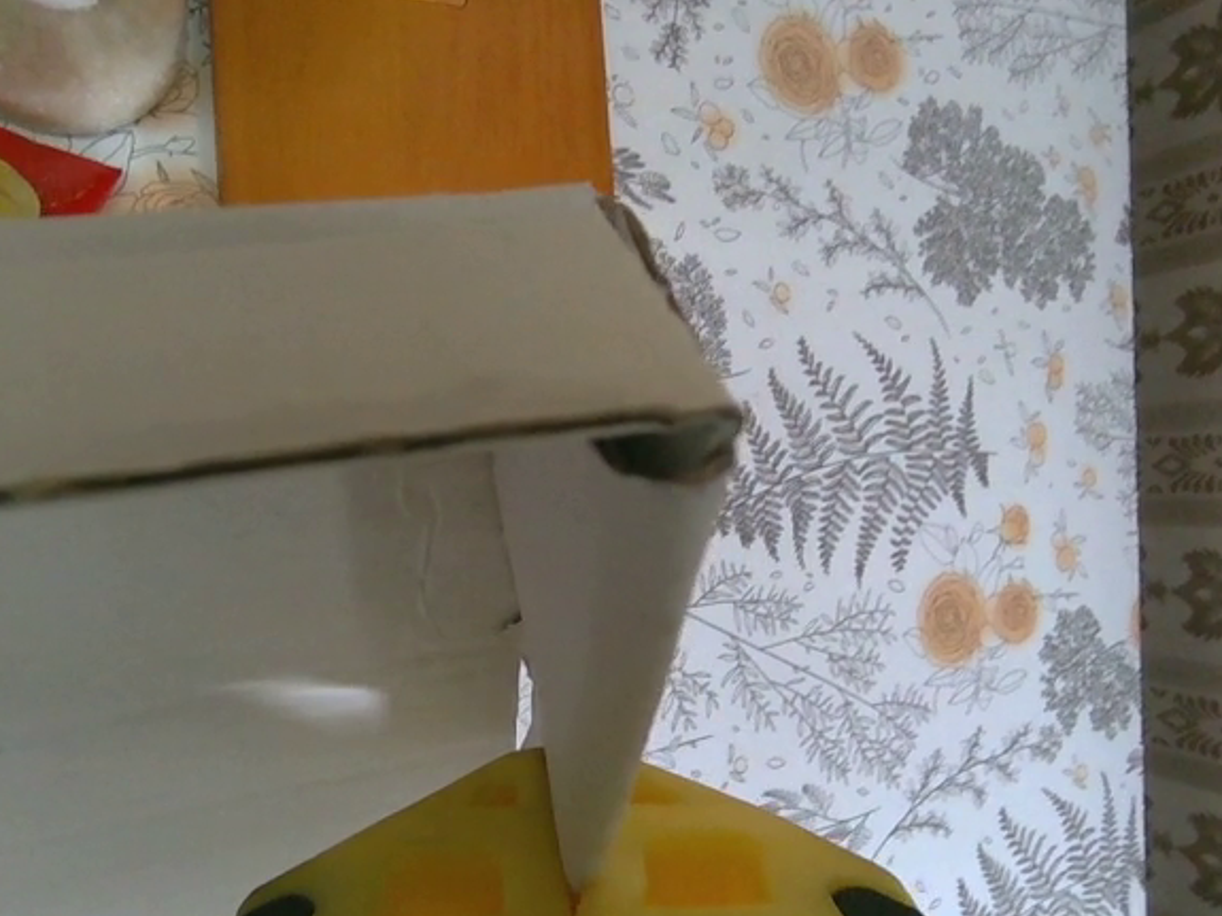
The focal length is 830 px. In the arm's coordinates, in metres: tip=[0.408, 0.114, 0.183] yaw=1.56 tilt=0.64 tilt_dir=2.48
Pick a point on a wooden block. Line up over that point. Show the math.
Wooden block: at (358, 90)
Going straight down, the gripper lands at: (420, 700)
Gap right in the picture ≈ 0.003 m
Gap up in the picture ≈ 0.158 m
Picture right, in the arm's axes = (cos(yaw), sin(yaw)) = (cos(1.56), sin(1.56)) = (0.011, 1.000)
Picture up, in the arm's axes = (-sin(yaw), cos(yaw)) = (-1.000, 0.011)
Move = gap right × picture right + gap up × picture up = 0.003 × (0.011, 1.000) + 0.158 × (-1.000, 0.011) = (-0.158, 0.005) m
Goal = tip + move = (0.408, 0.114) + (-0.158, 0.005) = (0.250, 0.119) m
Length of the move = √((-0.158)² + 0.005²) = 0.158 m
Already lined up (within 0.02 m)? 0.158 ≥ 0.02, so no
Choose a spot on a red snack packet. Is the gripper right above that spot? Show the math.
Red snack packet: at (75, 185)
Going straight down, the gripper lands at: (420, 700)
Gap right in the picture ≈ -0.067 m
Gap up in the picture ≈ 0.120 m
Picture right, in the arm's axes = (cos(yaw), sin(yaw)) = (cos(1.56), sin(1.56)) = (0.011, 1.000)
Picture up, in the arm's axes = (-sin(yaw), cos(yaw)) = (-1.000, 0.011)
Move = gap right × picture right + gap up × picture up = -0.067 × (0.011, 1.000) + 0.120 × (-1.000, 0.011) = (-0.121, -0.066) m
Goal = tip + move = (0.408, 0.114) + (-0.121, -0.066) = (0.287, 0.048) m
Length of the move = √((-0.121)² + (-0.066)²) = 0.138 m
Lined up (within 0.02 m)? 0.138 ≥ 0.02, so no
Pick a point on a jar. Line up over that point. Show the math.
Jar: at (71, 54)
Going straight down, the gripper lands at: (420, 700)
Gap right in the picture ≈ -0.066 m
Gap up in the picture ≈ 0.141 m
Picture right, in the arm's axes = (cos(yaw), sin(yaw)) = (cos(1.56), sin(1.56)) = (0.011, 1.000)
Picture up, in the arm's axes = (-sin(yaw), cos(yaw)) = (-1.000, 0.011)
Move = gap right × picture right + gap up × picture up = -0.066 × (0.011, 1.000) + 0.141 × (-1.000, 0.011) = (-0.142, -0.064) m
Goal = tip + move = (0.408, 0.114) + (-0.142, -0.064) = (0.266, 0.050) m
Length of the move = √((-0.142)² + (-0.064)²) = 0.156 m
Already lined up (within 0.02 m)? 0.156 ≥ 0.02, so no
